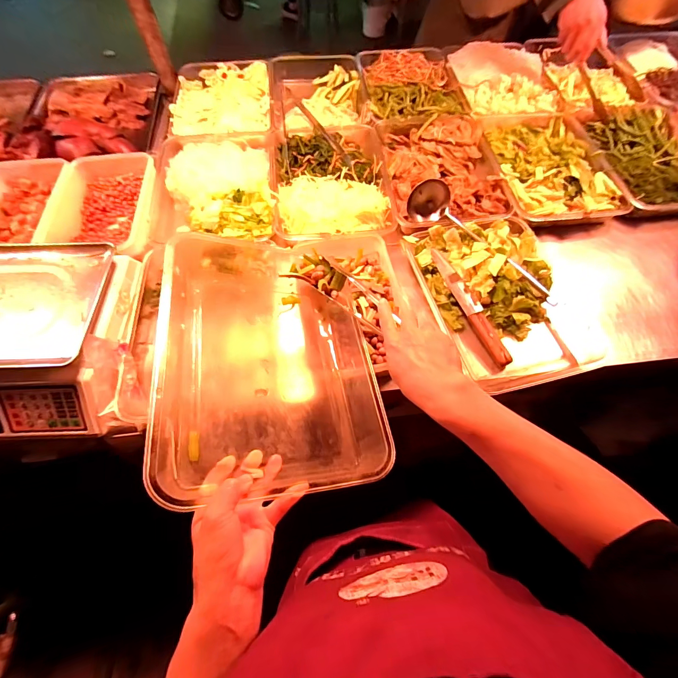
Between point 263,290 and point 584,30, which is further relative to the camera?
point 584,30

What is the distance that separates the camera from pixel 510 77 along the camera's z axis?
87.1 cm

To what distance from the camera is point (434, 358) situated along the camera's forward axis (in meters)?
0.39

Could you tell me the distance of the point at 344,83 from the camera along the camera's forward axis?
0.96 metres

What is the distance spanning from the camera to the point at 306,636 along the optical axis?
22.3cm

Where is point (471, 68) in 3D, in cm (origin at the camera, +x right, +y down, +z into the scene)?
(34.9, -71.2, 92.6)

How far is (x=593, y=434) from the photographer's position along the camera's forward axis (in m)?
1.13

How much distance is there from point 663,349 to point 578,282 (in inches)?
7.46

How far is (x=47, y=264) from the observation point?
598mm

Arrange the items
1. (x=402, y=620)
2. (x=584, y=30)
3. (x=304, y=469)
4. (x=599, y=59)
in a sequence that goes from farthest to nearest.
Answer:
1. (x=599, y=59)
2. (x=584, y=30)
3. (x=304, y=469)
4. (x=402, y=620)

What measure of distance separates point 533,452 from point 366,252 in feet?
1.57

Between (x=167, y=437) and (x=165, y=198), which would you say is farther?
(x=165, y=198)

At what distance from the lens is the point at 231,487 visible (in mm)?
322

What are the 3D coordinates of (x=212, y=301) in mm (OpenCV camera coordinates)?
(-232, -70, 644)

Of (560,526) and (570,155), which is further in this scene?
(570,155)

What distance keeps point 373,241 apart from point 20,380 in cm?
61.6

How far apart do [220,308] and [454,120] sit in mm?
700

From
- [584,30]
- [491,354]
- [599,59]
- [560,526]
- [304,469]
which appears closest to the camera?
[560,526]

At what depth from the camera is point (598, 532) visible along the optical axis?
284mm

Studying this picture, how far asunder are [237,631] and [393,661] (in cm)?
16.1

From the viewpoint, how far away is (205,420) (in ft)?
1.34

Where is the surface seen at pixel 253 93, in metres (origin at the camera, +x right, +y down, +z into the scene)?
(-0.226, -0.650, 0.932)

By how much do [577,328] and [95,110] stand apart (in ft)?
4.10
